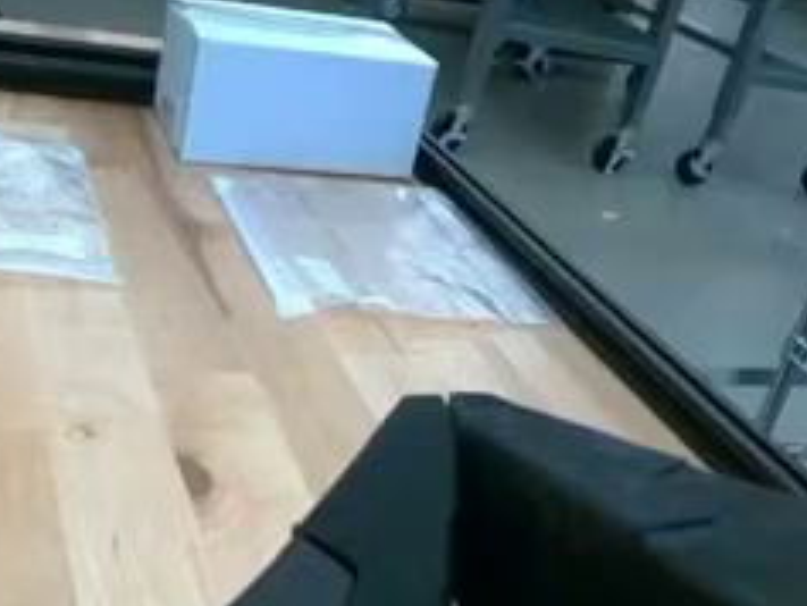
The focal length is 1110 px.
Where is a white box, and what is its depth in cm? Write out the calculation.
Location: (287, 86)
Edge pixels: (162, 75), (422, 109)
Size in the image = sqrt((422 - 162)^2 + (109 - 75)^2) = 262 px
Real size ≈ 16.4 cm
Depth = focal length * real size / size in the image = 1110 * 16.4 / 262 = 69.5 cm
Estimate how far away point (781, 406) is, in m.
1.541
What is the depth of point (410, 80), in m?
0.692
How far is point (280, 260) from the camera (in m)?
0.568
